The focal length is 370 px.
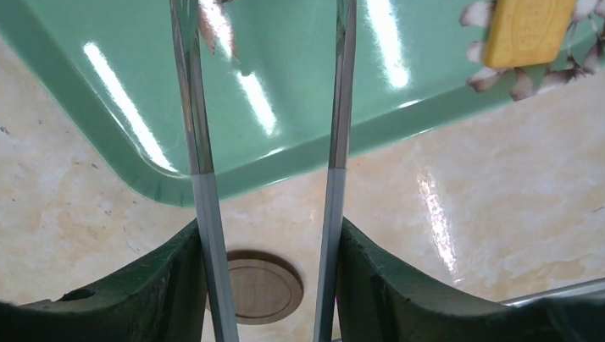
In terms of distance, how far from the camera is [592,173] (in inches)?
10.15

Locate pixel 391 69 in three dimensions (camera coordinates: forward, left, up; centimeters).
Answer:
(20.6, -4.9, 5.6)

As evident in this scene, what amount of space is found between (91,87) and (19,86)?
1.73 inches

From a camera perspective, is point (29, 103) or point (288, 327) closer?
point (29, 103)

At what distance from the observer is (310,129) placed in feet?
0.739

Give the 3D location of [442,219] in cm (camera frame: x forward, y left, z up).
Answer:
(27.7, -10.3, -3.6)

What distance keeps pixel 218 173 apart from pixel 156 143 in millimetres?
44

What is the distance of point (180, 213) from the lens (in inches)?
10.37

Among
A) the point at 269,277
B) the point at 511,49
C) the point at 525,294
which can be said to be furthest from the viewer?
the point at 525,294

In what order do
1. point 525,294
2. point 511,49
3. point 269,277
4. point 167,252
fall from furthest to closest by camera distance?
point 525,294
point 269,277
point 511,49
point 167,252

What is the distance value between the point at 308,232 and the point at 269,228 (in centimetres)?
3.0

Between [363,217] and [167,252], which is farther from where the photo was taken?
[363,217]

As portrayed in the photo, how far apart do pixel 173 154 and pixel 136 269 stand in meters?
0.155

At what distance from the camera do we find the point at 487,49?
0.197 meters

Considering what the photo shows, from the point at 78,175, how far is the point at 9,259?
0.119 m

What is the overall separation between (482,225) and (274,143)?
171 millimetres

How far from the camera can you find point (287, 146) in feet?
0.760

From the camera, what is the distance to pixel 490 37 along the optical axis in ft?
0.634

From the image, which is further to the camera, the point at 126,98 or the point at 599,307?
the point at 126,98

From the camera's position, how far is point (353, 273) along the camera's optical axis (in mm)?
106

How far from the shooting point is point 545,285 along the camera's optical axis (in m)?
0.325

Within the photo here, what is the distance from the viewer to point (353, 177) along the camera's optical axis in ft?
0.825

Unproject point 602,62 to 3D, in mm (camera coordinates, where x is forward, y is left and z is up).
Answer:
(193, -153, 56)
